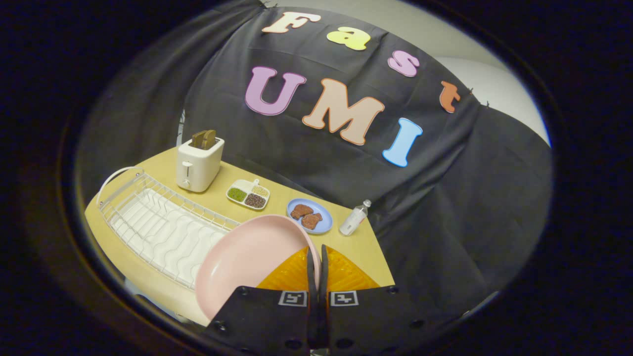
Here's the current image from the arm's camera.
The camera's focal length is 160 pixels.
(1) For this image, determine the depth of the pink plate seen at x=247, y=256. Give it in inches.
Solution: I'd estimate 7.5in.
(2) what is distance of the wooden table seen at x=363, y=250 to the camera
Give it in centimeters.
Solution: The depth is 59.4cm.
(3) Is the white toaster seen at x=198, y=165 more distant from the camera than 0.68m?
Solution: Nope
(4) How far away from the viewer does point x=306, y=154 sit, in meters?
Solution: I'd say 0.835m.
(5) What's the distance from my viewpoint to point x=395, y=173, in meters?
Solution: I'd estimate 0.836m.
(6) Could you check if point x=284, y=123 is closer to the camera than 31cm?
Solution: Nope
